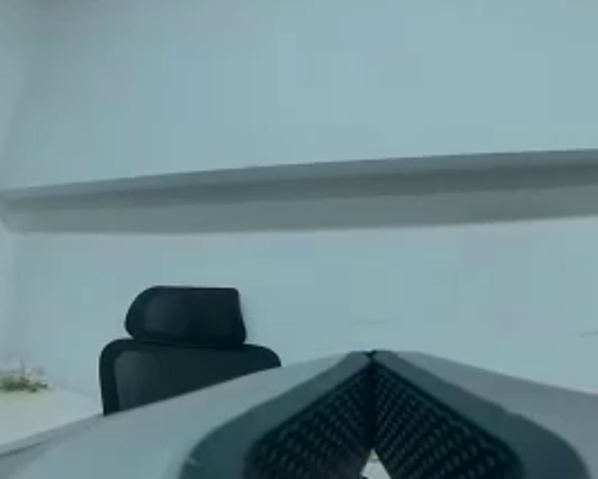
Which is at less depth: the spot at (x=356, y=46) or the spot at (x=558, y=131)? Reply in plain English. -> Closer: the spot at (x=558, y=131)
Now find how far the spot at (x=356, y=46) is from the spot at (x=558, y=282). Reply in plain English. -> I get 0.903 m.
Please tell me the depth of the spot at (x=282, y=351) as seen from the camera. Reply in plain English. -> 0.985 m from the camera.
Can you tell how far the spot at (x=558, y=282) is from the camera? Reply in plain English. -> Its depth is about 0.782 m.
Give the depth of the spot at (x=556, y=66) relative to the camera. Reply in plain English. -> Close to 0.699 m.
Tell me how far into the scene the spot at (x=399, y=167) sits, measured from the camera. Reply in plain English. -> Looks like 0.870 m.
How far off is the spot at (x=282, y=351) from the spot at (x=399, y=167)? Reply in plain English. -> 0.620 m or so.
